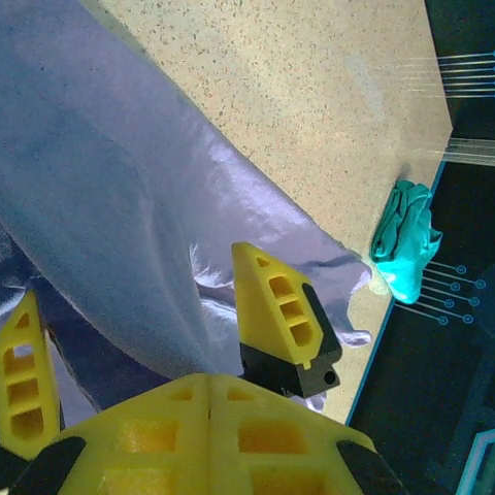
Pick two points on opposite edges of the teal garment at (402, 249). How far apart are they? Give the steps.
Physical size ≈ 17.4 cm
Edges: (388, 285), (427, 188)
Apparent size = √((427 − 388)² + (285 − 188)²) = 105 px
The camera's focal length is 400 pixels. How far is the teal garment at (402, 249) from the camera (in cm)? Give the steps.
Distance = focal length × physical size ÷ apparent size = 400 × 17.4 ÷ 105 = 66.3 cm
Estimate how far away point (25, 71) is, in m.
0.204
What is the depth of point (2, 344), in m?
0.152
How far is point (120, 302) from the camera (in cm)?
15.0
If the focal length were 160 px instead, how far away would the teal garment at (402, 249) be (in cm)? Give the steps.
Distance = focal length × physical size ÷ apparent size = 160 × 17.4 ÷ 105 = 26.5 cm
